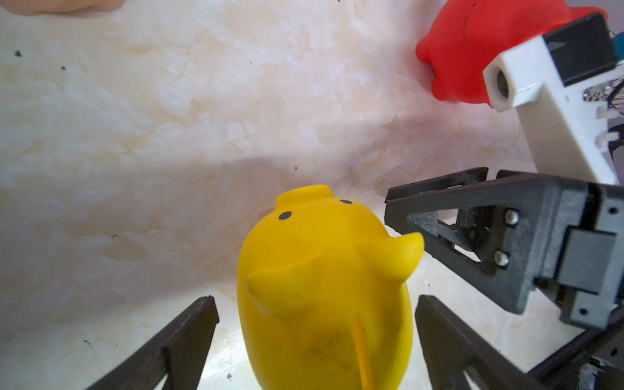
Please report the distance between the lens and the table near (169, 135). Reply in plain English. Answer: Somewhere near 172 mm.
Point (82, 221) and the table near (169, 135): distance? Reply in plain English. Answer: roughly 78 mm
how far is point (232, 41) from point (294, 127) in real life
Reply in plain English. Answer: ~92 mm
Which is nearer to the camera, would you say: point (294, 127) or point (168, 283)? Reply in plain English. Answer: I'd say point (168, 283).
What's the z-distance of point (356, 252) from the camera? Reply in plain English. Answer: Depth: 89 mm.
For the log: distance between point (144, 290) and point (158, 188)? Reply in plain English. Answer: That's roughly 68 mm.
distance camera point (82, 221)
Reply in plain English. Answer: Approximately 149 mm.
